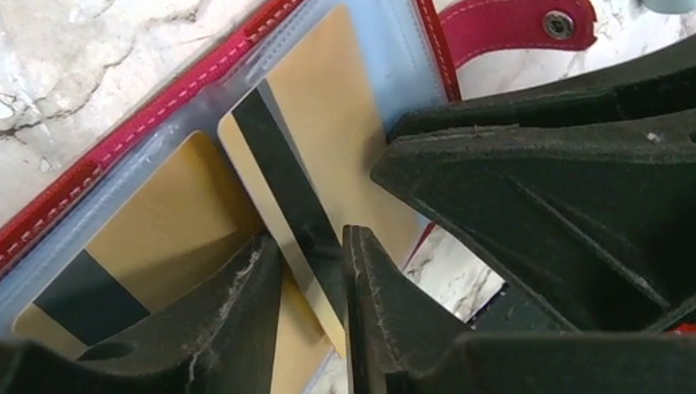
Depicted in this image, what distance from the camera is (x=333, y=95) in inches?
6.08

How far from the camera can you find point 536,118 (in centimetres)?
15.7

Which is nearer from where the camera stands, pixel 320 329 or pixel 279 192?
pixel 279 192

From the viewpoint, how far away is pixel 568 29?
0.168m

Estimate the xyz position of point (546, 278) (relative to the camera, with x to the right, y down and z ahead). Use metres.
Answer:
(0.053, 0.022, 0.158)

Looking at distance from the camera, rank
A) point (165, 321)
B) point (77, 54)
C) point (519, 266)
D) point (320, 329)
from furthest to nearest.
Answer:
point (320, 329) → point (519, 266) → point (77, 54) → point (165, 321)

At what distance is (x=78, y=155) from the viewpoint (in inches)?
4.58

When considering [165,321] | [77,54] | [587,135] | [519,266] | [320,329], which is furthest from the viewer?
[320,329]

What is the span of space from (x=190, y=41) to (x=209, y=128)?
0.020 metres

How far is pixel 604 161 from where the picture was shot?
0.135 m

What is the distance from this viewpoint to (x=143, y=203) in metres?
0.125

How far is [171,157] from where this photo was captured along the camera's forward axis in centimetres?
12.7

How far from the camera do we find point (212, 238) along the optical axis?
5.57 inches

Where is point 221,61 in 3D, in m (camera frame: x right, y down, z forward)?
(-0.029, -0.031, 0.131)

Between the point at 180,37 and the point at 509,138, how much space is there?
0.081 meters

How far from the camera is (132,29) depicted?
11.7 centimetres

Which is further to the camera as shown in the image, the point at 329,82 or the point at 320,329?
the point at 320,329

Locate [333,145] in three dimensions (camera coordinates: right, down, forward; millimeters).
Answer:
(-4, -14, 158)

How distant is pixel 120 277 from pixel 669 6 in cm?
28.8

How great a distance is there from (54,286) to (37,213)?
1.5cm

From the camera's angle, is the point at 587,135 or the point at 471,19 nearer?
the point at 587,135

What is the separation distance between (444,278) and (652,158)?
0.116 m

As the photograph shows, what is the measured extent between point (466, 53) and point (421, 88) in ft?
0.073
